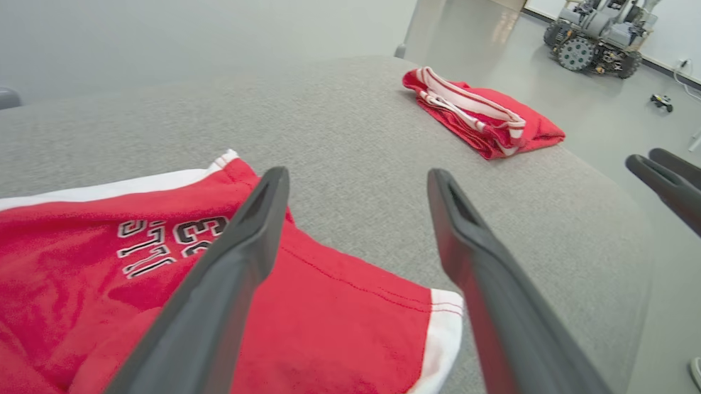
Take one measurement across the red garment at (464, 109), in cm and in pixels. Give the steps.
Real size ~ 19.5 cm
Edges: (404, 78), (537, 148)
Size in the image = sqrt((537 - 404)**2 + (148 - 78)**2) = 150 px
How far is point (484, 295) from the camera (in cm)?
7.1
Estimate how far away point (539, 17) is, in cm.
344.7
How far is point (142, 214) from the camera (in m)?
0.20
